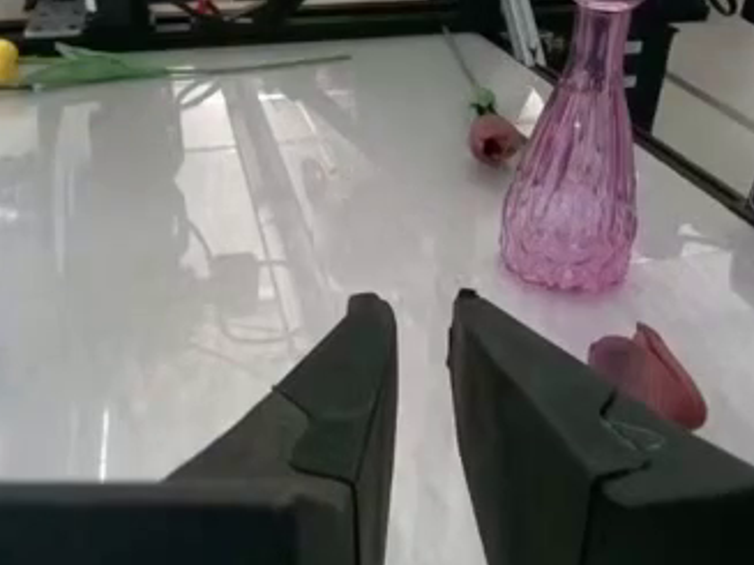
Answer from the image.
Prompt: Would a sideways shift to the camera's left take the gripper toward or away from the pink vase?
Options: toward | away from
Response: away from

Prompt: Which way should the pink vase be pushed to move it toward the middle of the photo, left or right?
Options: right | left
Response: left

